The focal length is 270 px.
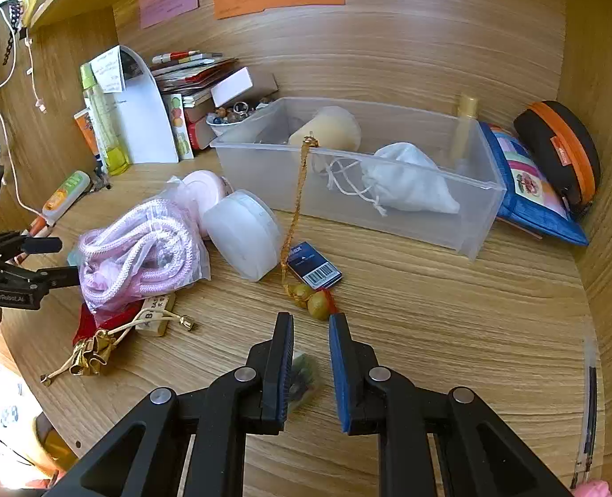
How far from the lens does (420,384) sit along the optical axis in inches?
5.68

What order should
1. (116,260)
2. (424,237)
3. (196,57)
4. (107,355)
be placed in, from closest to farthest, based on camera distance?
(107,355), (116,260), (424,237), (196,57)

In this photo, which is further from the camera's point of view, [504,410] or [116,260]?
[116,260]

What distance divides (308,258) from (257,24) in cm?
36.4

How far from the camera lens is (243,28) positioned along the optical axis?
1.032ft

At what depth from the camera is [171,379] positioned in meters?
0.15

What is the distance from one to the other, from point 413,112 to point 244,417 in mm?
332

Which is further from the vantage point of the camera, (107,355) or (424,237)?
(424,237)

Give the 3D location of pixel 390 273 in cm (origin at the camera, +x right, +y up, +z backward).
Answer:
(6.6, -2.0, -20.8)

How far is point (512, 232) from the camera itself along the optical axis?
23.0 centimetres

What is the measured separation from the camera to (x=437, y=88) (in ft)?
0.98

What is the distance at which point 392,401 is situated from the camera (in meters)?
0.06

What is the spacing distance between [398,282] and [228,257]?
0.428 ft

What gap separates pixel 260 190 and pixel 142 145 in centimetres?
28.5

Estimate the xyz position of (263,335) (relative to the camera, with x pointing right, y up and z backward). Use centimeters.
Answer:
(-2.9, -5.9, -17.8)

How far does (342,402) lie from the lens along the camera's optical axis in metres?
0.07

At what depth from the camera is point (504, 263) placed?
204mm

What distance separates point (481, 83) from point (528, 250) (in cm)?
23.4

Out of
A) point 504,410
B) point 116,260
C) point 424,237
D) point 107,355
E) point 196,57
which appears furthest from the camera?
point 196,57

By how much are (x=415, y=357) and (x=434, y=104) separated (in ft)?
1.10

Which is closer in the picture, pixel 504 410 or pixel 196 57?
pixel 504 410

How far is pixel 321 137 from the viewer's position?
0.27m

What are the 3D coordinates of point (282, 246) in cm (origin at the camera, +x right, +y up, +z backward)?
(-1.7, 0.2, -19.3)
